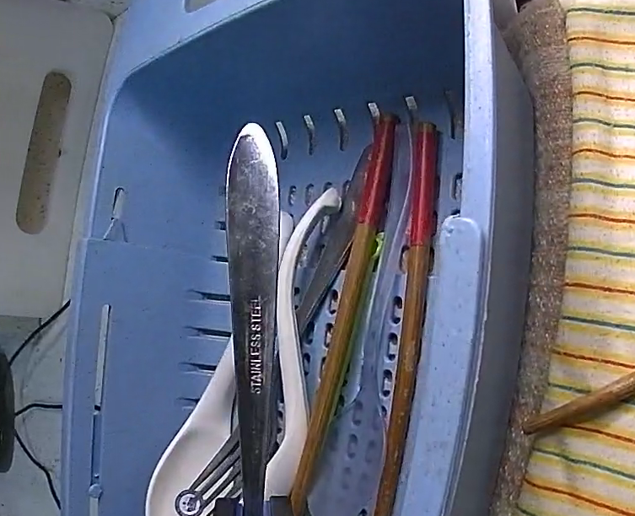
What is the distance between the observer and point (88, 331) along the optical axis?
213 mm

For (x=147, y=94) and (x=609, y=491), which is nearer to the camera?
(x=609, y=491)

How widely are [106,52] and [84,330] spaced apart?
302mm

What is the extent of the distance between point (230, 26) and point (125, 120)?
0.09 m

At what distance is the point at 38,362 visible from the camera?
0.40 m

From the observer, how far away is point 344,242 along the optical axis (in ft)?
0.69

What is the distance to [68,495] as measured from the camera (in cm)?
20.2

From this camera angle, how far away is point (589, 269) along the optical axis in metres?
0.12

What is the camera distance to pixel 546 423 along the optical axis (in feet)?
0.41

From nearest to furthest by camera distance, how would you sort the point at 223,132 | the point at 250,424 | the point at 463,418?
the point at 463,418, the point at 250,424, the point at 223,132

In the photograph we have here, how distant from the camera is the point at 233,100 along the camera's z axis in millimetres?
220

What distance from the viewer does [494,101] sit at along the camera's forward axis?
0.10 m

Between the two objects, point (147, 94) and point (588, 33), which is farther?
point (147, 94)

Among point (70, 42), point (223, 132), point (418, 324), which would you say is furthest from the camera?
point (70, 42)

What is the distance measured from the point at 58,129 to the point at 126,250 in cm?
22.6

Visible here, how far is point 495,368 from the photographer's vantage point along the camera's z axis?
121 millimetres

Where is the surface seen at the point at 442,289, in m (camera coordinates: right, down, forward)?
(0.024, 0.005, 0.097)

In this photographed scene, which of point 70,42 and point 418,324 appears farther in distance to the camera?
point 70,42

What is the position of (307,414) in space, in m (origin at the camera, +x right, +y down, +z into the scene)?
(-0.004, 0.061, 0.200)

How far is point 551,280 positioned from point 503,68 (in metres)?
0.06

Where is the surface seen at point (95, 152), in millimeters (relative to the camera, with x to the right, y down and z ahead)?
(-98, -52, 221)

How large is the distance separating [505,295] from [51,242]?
1.198 ft
